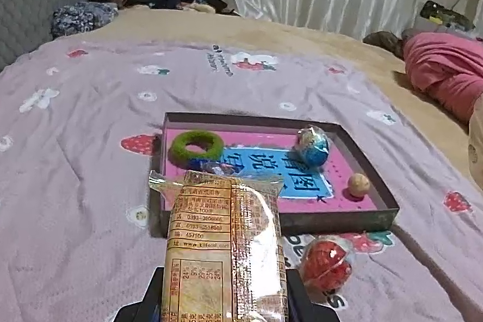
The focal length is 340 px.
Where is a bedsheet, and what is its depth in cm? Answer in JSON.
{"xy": [7, 234], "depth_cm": 30.3}
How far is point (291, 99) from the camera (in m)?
0.676
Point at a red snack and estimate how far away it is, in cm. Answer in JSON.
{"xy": [324, 270], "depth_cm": 29.3}
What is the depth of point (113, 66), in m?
0.706
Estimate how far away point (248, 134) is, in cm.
54.9
